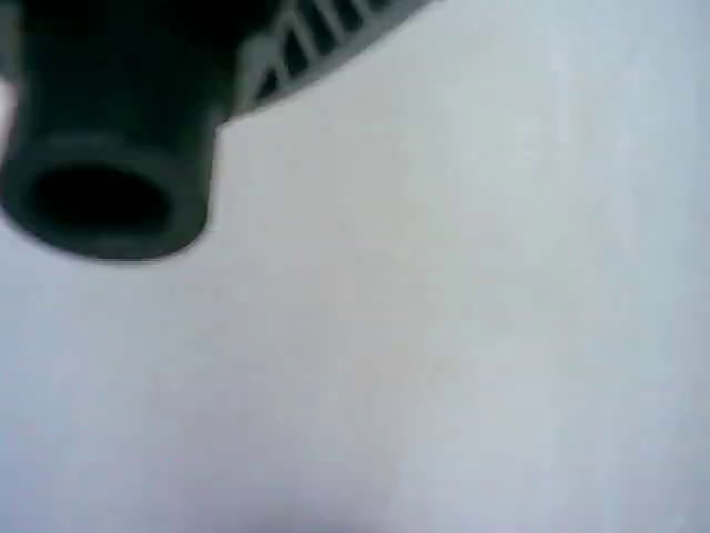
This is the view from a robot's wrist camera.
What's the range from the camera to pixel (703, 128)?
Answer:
7.4 inches
